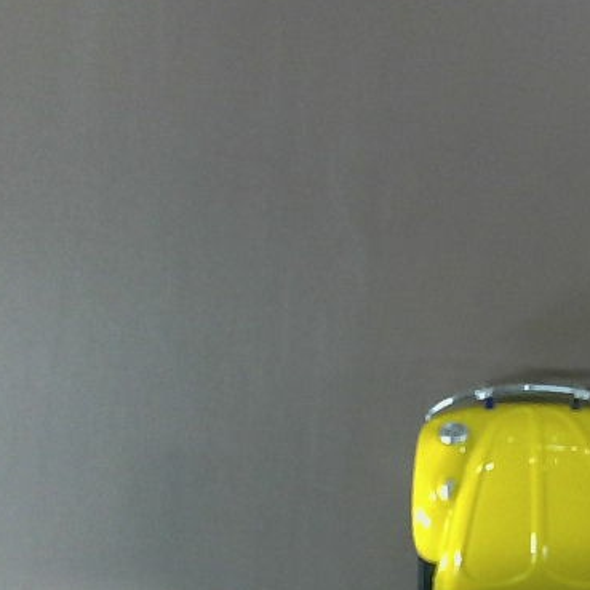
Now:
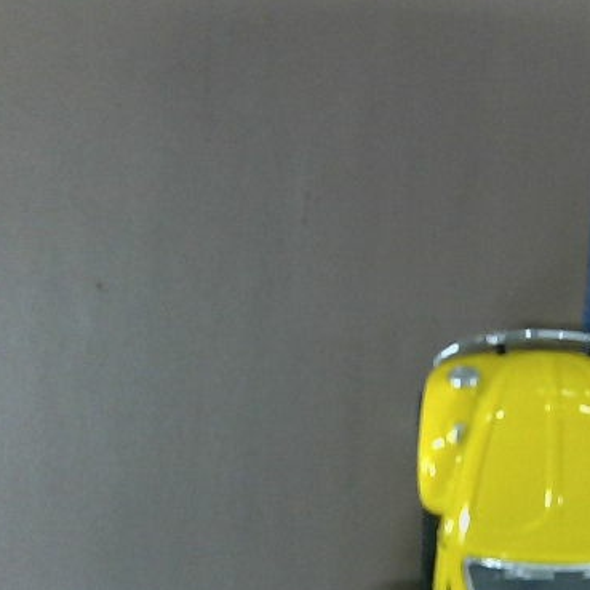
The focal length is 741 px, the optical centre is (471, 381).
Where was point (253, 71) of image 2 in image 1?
[334, 524]
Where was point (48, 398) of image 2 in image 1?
out of view
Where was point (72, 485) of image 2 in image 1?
out of view
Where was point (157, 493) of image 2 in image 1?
out of view
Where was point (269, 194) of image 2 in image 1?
out of view
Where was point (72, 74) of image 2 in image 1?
[177, 523]
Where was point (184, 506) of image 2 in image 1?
out of view
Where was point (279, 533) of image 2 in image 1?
out of view
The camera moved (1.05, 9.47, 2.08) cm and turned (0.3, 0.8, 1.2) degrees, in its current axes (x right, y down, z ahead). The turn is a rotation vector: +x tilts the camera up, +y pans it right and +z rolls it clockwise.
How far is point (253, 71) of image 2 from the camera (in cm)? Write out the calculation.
Match in image 1: (334, 524)
Lens distortion: small
With the camera's turn undone = (334, 524) rotated by (-0.3, -0.8, -1.2) degrees = (326, 531)
Shift in y = 531 - 71 = 460 px
Pixels from centre = 531 - 381 = 150 px
Depth = (focal length · move down - pixels from centre · move ahead) / shift = (741 · 9.47 - 150 · 2.08) / 460 = (7017.27 - 312) / 460 = 6705.27 / 460 = 14.6 cm
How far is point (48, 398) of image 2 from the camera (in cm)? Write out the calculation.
Match in image 1: out of view, so can't triangulate
Estimated depth ≈ 15.2 cm
